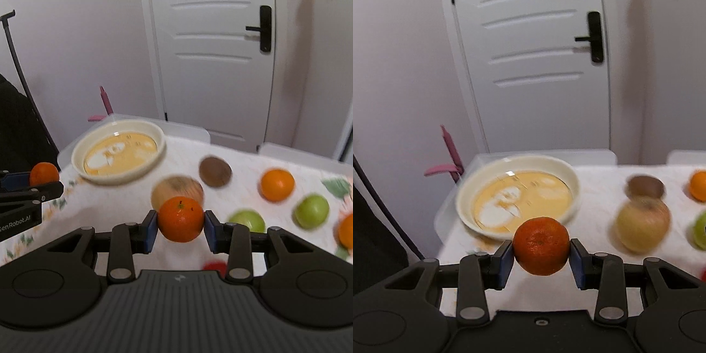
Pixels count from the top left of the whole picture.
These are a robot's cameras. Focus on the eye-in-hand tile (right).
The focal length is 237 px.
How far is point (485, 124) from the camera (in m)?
1.370
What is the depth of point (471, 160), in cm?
139.6
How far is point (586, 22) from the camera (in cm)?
93.2
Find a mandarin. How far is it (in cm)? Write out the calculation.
Pixel: (541, 246)
Endpoints: (537, 217), (546, 275)
Size in pixels = √((546 - 537)² + (275 - 217)²) = 59 px
Actual size ≈ 3.7 cm
Distance from the camera = focal length · actual size / size in pixels = 237 · 3.7 / 59 = 14.9 cm
